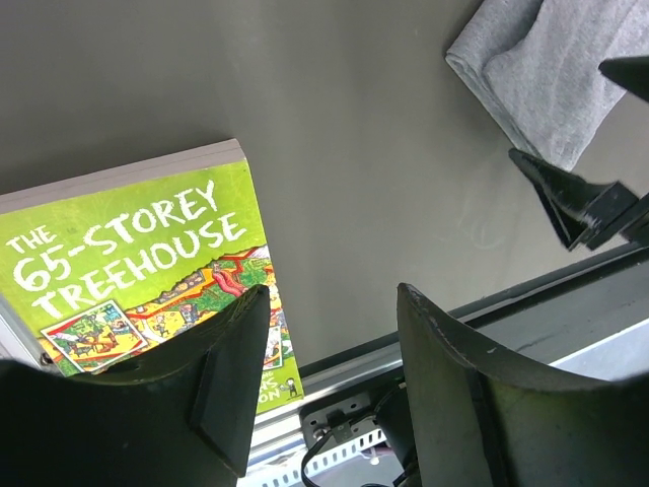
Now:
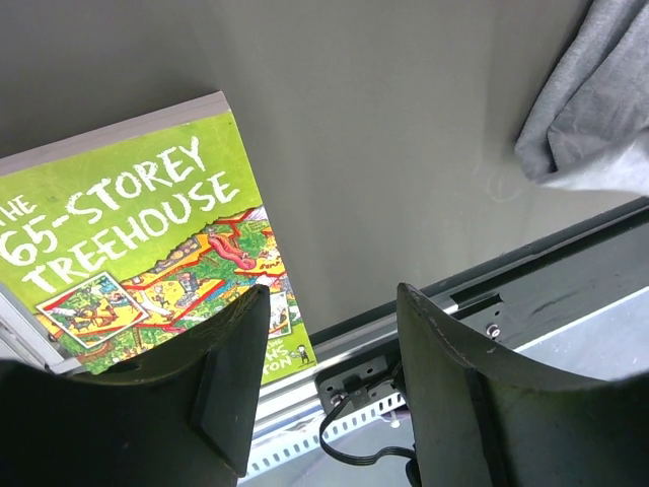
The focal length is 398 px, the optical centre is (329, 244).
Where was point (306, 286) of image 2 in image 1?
[298, 321]
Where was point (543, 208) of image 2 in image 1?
[521, 256]
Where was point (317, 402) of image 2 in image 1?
[300, 436]
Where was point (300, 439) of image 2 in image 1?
[280, 474]
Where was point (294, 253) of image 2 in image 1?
[291, 289]
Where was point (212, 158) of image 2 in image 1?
[224, 200]
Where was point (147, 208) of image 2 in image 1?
[159, 242]
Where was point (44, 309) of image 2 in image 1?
[47, 334]
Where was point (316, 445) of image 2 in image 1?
[296, 480]
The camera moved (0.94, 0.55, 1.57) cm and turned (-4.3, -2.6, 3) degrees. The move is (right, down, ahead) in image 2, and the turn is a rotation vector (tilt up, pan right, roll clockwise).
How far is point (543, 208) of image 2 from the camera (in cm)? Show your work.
Same point in image 1: (521, 256)
Lens distortion: small
Corrected for the turn = (521, 256) rotated by (4.3, 2.6, -3) degrees = (544, 215)
Parallax in y = 215 - 208 = 7 px, too small to triangulate
Depth by eye ≈ 34.6 cm
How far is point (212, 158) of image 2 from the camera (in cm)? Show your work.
Same point in image 1: (224, 200)
Lens distortion: small
Corrected for the turn = (224, 200) rotated by (4.3, 2.6, -3) degrees = (239, 175)
Parallax in x = 239 - 212 = 27 px
Pixels from centre = 239 - 329 = -90 px
Depth = (focal length * move right - pixels from centre * move ahead) / parallax = (398 * 0.94 - (-90) * 1.57) / 27 = (374.12 - (-141.3)) / 27 = 515.42 / 27 = 19.1 cm
